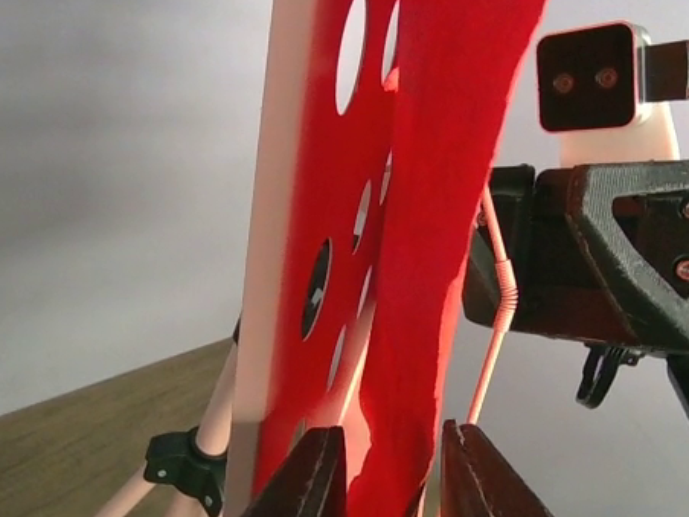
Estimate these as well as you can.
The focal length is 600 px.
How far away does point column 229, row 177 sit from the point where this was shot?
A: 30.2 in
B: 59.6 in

A

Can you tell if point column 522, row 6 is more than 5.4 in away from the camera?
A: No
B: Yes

A

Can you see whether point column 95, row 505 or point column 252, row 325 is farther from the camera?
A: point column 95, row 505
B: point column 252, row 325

A

